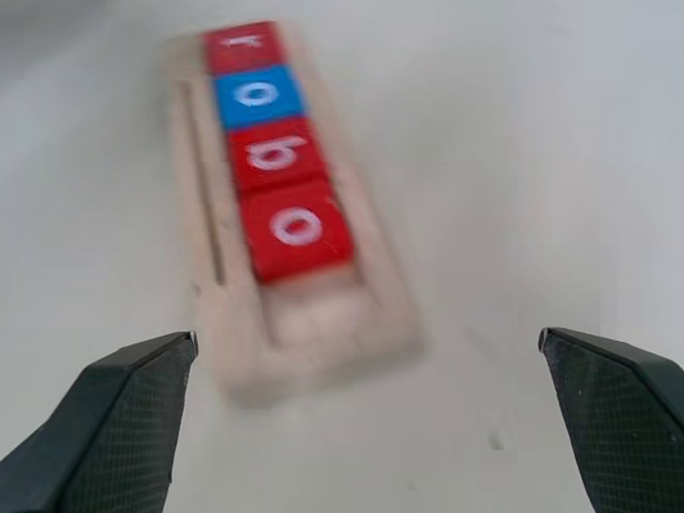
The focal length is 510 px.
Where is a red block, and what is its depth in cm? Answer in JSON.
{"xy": [297, 234], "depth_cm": 15.8}
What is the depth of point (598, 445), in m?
0.083
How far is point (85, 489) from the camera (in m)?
0.060
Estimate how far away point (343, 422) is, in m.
0.140
